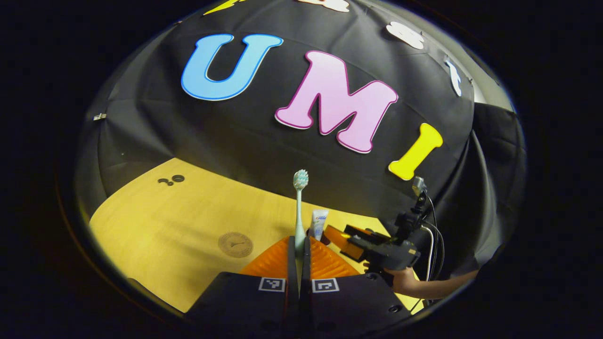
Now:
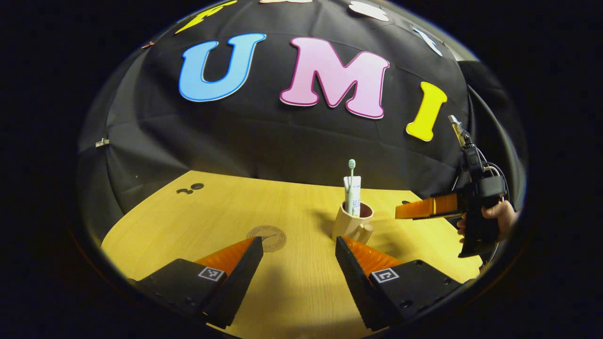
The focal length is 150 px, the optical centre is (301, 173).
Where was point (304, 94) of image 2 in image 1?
[299, 116]
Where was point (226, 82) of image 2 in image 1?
[228, 84]
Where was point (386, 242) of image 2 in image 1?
hidden
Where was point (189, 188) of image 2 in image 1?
[170, 179]
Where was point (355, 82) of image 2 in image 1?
[354, 113]
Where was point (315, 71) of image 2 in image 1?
[318, 94]
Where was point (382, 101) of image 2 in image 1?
[374, 137]
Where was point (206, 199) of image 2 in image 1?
[185, 195]
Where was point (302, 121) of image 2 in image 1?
[290, 140]
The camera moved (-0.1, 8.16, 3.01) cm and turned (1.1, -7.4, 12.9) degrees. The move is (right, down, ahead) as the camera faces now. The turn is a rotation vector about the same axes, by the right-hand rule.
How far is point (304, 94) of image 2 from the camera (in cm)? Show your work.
In image 1: (299, 116)
Lens distortion: too large to triangulate
Depth ~ 40.8 cm
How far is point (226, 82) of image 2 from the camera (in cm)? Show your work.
In image 1: (228, 84)
Lens distortion: too large to triangulate
Depth ~ 36.1 cm
